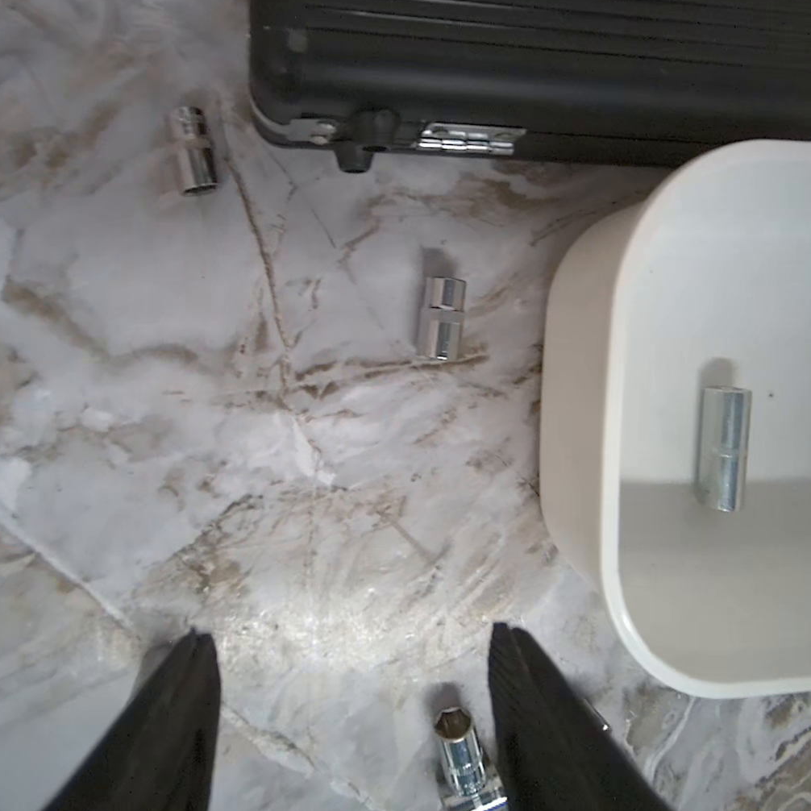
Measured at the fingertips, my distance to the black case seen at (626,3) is 173 millimetres.
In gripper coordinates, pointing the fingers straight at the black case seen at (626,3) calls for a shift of 77 millimetres right and 101 millimetres up.
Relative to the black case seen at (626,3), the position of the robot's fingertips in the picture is lower.
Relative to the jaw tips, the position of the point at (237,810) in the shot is lower.
